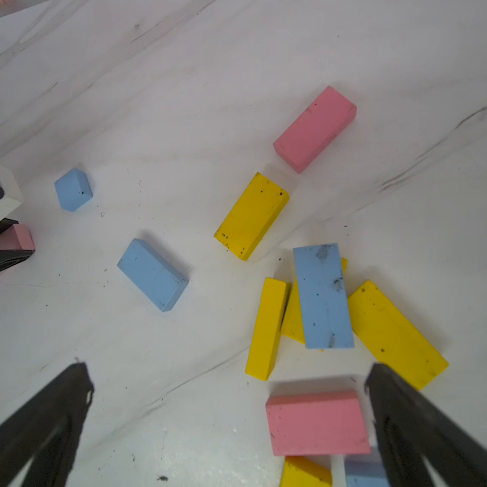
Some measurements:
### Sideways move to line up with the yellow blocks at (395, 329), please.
Close to 10.6 centimetres right.

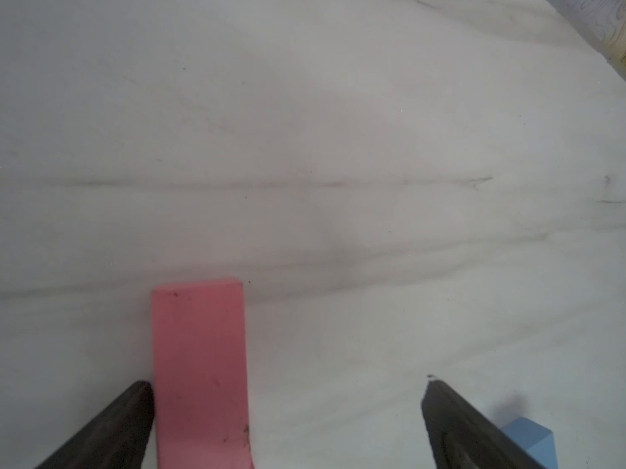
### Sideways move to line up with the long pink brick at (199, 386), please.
Close to 2.9 centimetres left.

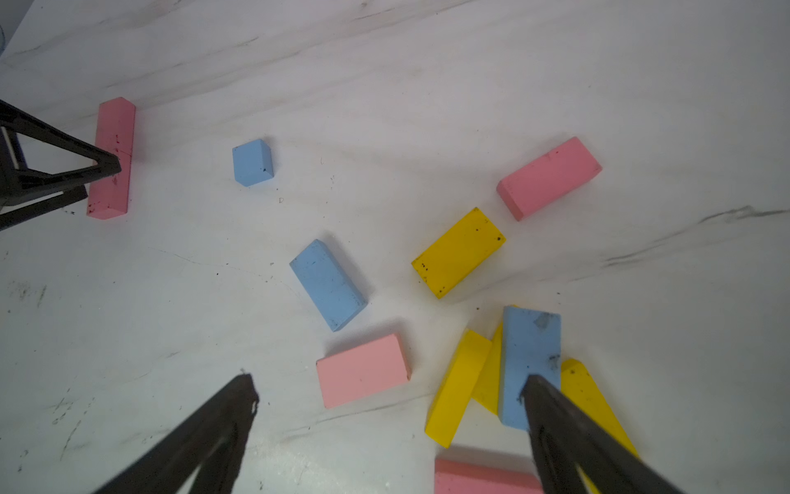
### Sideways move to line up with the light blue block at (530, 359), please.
Close to 8.1 centimetres right.

